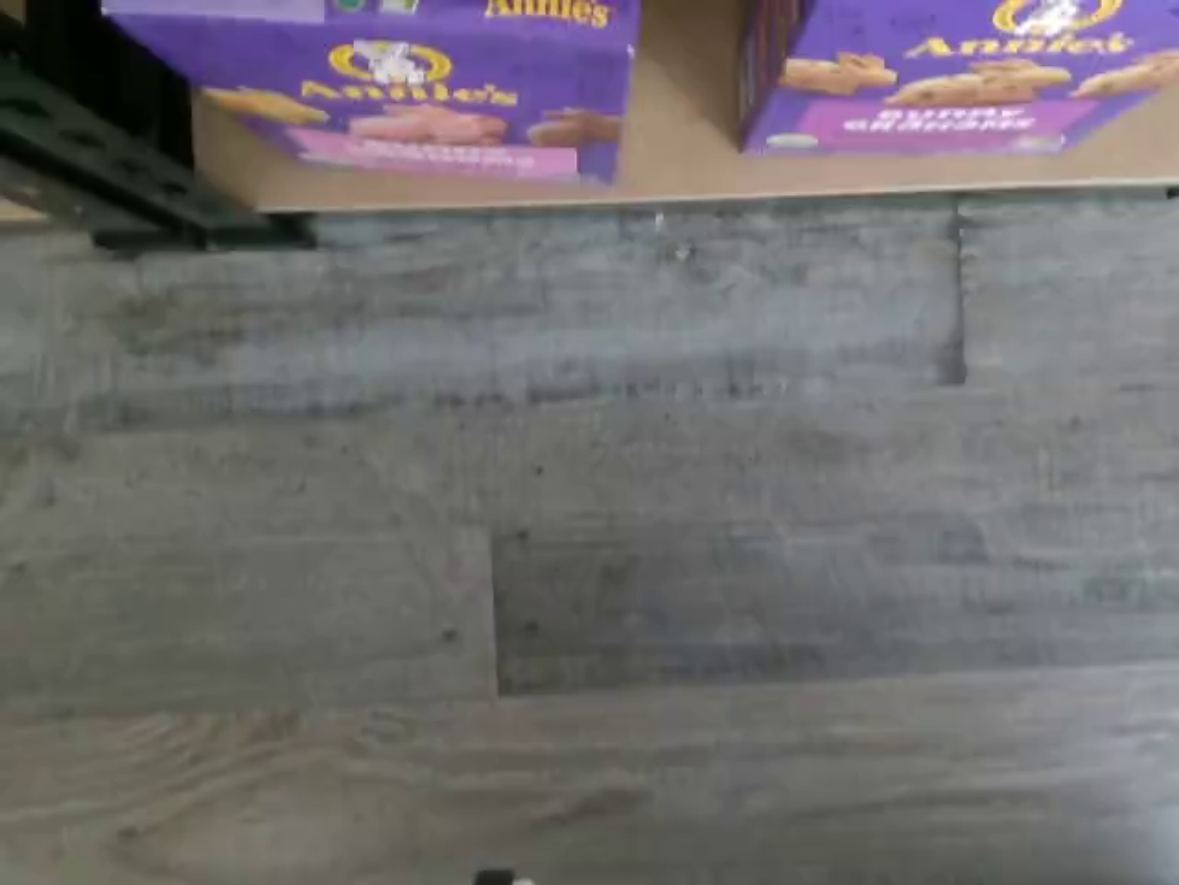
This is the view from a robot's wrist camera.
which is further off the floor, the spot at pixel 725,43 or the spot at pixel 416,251 The spot at pixel 725,43
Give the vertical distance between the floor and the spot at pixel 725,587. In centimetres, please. Approximately 0.0 cm
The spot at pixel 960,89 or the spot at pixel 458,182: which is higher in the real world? The spot at pixel 960,89
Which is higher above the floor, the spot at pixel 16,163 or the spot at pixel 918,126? The spot at pixel 16,163
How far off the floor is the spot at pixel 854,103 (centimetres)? Approximately 15.3 cm
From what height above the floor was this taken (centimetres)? Approximately 55.8 cm
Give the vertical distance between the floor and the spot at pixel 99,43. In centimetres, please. Approximately 14.4 cm
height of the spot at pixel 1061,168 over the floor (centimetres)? Approximately 6.8 cm
